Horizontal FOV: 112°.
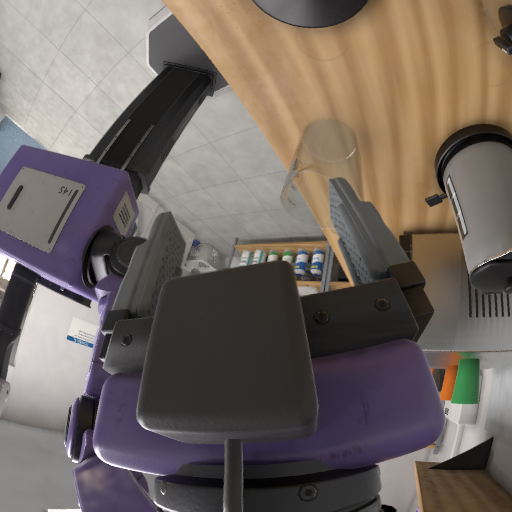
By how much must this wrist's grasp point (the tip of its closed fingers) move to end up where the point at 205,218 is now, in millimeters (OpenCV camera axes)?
(-506, -352, 2426)

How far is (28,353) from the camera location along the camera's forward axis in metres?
1.715

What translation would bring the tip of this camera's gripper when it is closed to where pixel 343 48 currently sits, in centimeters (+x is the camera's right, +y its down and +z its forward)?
(11.7, -24.4, 9.6)

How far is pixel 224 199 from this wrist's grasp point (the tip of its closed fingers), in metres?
2.103

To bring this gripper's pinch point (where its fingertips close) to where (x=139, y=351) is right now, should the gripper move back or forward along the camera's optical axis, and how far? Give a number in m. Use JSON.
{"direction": "back", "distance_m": 0.085}

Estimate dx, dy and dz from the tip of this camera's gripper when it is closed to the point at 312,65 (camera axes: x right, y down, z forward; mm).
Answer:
(81, -238, 133)

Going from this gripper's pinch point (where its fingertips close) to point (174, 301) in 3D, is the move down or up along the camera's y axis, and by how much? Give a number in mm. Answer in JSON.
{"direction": "down", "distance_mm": 36}

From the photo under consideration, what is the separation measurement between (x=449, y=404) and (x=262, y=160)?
1.824 meters

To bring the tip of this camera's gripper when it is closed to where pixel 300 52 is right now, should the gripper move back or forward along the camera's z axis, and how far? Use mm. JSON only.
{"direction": "forward", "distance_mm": 119}

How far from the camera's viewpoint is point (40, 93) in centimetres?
125.9

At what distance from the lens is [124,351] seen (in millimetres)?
71

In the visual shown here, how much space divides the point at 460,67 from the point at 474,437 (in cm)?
121.8

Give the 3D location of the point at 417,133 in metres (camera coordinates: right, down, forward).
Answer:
(0.259, -0.197, 0.332)

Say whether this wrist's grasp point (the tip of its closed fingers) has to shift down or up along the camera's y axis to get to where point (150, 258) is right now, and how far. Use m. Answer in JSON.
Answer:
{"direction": "down", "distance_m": 0.027}

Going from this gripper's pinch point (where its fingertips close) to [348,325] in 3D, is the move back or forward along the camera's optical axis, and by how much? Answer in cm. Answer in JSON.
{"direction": "back", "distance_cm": 9.2}

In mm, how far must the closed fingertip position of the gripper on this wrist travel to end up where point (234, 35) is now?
299

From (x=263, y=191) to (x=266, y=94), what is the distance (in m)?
1.628

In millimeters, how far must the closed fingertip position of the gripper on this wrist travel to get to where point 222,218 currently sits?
2391

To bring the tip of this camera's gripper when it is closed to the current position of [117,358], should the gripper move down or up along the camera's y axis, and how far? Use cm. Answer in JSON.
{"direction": "down", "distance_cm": 5.8}

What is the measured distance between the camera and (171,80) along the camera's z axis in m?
0.817
